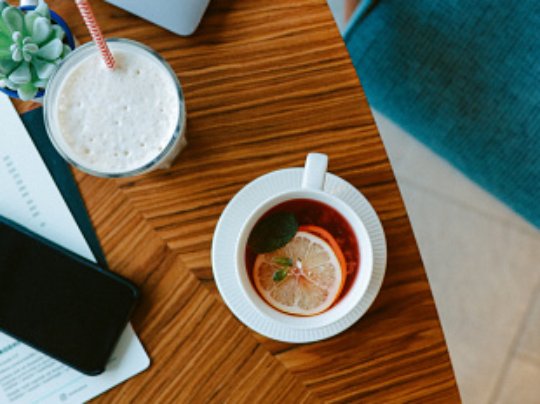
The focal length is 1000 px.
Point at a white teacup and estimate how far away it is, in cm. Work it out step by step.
Pixel: (342, 209)
Edge pixels: (303, 328), (314, 154)
Span in pixels = sqrt((314 - 303)^2 + (328 - 154)^2) = 174 px
True span: about 11.8 cm
Depth = focal length * true span / span in pixels = 1000 * 11.8 / 174 = 67.8 cm
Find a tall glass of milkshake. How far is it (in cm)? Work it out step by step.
Pixel: (115, 110)
Edge pixels: (47, 84), (185, 136)
Span in pixels = sqrt((185 - 47)^2 + (136 - 84)^2) = 147 px
True span: about 10.0 cm
Depth = focal length * true span / span in pixels = 1000 * 10.0 / 147 = 68.0 cm
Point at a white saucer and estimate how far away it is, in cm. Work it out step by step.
Pixel: (232, 235)
Edge pixels: (211, 260), (385, 244)
Span in pixels = sqrt((385 - 211)^2 + (260 - 244)^2) = 175 px
True span: about 12.5 cm
Depth = focal length * true span / span in pixels = 1000 * 12.5 / 175 = 71.4 cm
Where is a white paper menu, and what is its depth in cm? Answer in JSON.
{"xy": [11, 190], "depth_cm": 73.6}
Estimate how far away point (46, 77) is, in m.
0.677
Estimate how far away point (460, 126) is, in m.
0.869
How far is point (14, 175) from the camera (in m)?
0.737
